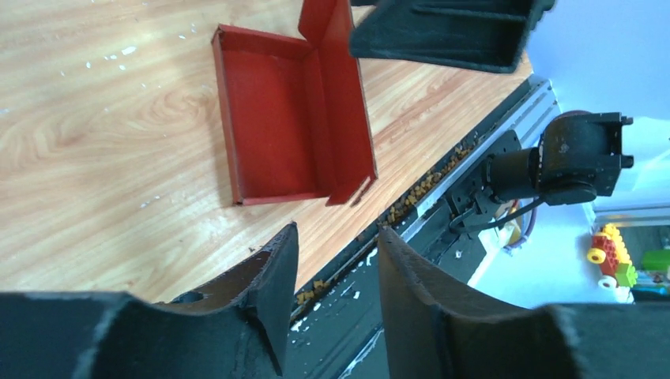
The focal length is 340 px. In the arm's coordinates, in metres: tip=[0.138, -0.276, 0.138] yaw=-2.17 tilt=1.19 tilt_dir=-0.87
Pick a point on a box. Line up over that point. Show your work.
Box: pixel (294, 114)
Where the gripper would land: (238, 245)
Offset right in the image ≈ 0.039 m
Offset up in the image ≈ 0.114 m
Image right, in the arm's axes = (cos(yaw), sin(yaw)) = (cos(-2.17), sin(-2.17)) = (-0.564, -0.826)
Image up, in the arm's axes = (-sin(yaw), cos(yaw)) = (0.826, -0.564)
Move = offset right · image right + offset up · image up = 0.039 · (-0.564, -0.826) + 0.114 · (0.826, -0.564) = (0.072, -0.097) m
New position = tip + move = (0.138, -0.276) + (0.072, -0.097) = (0.210, -0.373) m
Distance to move = √(0.072² + (-0.097)²) = 0.121 m
Lined up before the move (within 0.02 m)? 0.121 ≥ 0.02, so no
